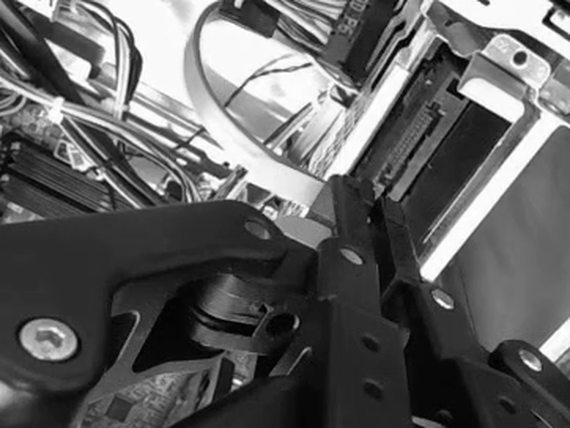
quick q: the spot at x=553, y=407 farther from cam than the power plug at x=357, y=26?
nope
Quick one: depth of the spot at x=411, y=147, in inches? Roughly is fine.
about 7 in
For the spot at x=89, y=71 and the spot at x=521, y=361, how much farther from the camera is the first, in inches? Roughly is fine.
about 8 in
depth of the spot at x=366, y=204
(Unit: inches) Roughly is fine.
about 6 in
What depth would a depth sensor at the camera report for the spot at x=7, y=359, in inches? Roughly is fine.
about 3 in
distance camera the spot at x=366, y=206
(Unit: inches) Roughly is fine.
about 6 in
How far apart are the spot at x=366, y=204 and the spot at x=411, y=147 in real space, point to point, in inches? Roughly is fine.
about 1 in
